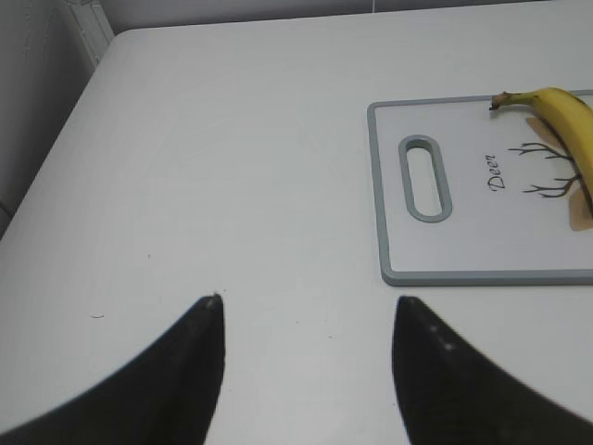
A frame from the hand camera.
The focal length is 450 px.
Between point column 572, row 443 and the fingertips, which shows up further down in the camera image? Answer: Point column 572, row 443 is further down in the camera image.
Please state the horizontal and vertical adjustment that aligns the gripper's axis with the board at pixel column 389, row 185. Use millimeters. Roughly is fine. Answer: Aligning the claw with the board at pixel column 389, row 185 in the gripper's own frame takes 84 mm to the right and 62 mm down.
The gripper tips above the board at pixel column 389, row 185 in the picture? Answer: No.
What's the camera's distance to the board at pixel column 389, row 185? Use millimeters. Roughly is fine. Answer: I'd estimate 440 mm.
